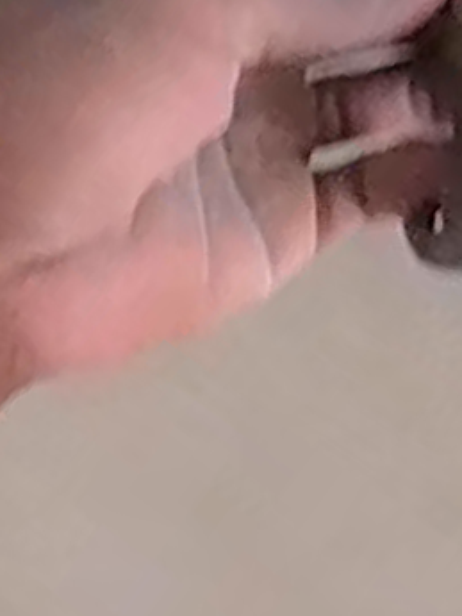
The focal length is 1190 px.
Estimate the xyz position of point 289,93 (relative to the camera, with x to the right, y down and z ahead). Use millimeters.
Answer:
(12, -44, 248)

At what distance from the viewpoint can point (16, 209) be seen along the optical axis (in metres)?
0.193

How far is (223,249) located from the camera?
0.757 ft

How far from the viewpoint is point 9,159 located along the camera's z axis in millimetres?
189

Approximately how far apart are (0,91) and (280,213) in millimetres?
73

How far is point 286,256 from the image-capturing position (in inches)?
9.51

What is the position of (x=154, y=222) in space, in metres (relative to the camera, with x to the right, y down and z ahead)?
(-0.014, -0.016, 0.217)

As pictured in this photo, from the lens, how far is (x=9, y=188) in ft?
0.628

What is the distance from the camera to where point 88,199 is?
19.6cm

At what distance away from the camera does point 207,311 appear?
227 millimetres

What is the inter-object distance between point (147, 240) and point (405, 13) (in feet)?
0.200

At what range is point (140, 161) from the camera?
200 millimetres

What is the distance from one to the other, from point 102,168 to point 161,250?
0.089 feet

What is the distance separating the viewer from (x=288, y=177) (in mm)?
243

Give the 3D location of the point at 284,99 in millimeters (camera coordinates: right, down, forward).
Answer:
(11, -43, 246)

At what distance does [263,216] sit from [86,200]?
52mm
